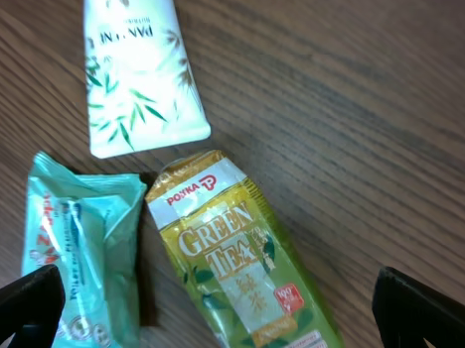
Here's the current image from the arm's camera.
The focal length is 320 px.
Q1. From this camera angle, which side of the yellow Pokka green tea packet located at (254, 294) should you avoid searching to find the teal wipes packet located at (82, 207): right or left?
A1. Right

Q2. Would the claim 'the yellow Pokka green tea packet located at (254, 294) sits to the left of the white toothpaste tube from the camera's view' be a mistake?
A2. Yes

Q3. When laying out callouts, which side of the white toothpaste tube, right or left, is farther from the gripper?
A3. Left

